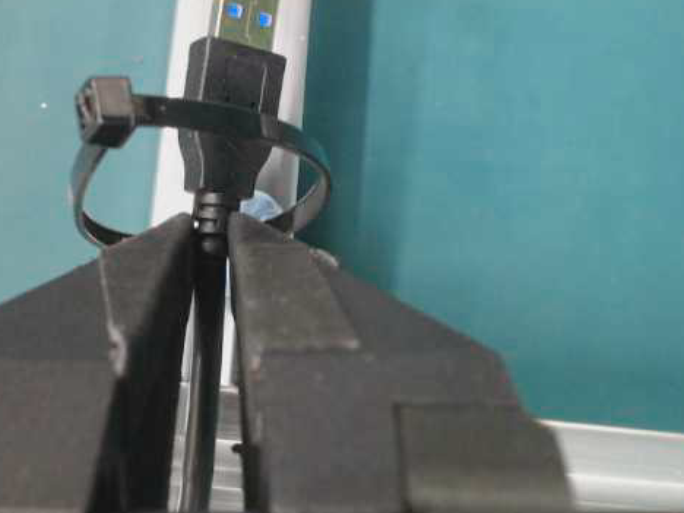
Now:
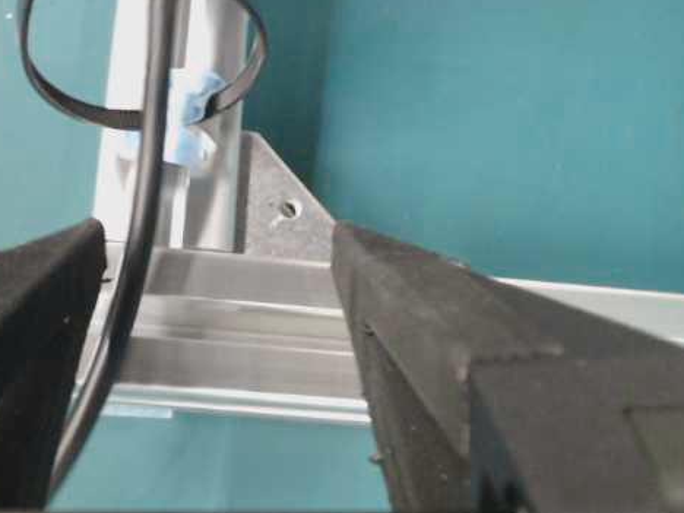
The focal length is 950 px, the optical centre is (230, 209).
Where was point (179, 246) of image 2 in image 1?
[225, 382]
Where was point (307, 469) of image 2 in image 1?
out of view
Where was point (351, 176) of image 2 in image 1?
[399, 284]
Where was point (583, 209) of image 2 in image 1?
[640, 325]
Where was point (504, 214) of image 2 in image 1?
[558, 328]
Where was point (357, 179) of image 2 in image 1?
[405, 288]
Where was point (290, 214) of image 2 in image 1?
hidden
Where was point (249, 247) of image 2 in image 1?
hidden
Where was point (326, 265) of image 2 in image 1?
hidden
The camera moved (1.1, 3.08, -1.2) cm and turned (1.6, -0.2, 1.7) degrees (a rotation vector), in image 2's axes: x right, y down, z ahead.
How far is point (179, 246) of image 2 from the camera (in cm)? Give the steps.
Same point in image 1: (225, 382)
Lens distortion: small
Without the rotation = (225, 382) rotated by (-1.6, 0.2, -1.7) degrees = (234, 410)
Parallax in y = 410 - 246 = 164 px
Pixels from centre = 410 - 209 = 201 px
Depth = (focal length * move down - pixels from centre * move ahead) / parallax = (950 * 3.08 - 201 * (-1.2)) / 164 = (2926 - (-241.2)) / 164 = 3167.2 / 164 = 19.3 cm
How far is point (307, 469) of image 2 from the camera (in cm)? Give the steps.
Same point in image 1: out of view, so can't triangulate
Estimated depth ~ 20.8 cm
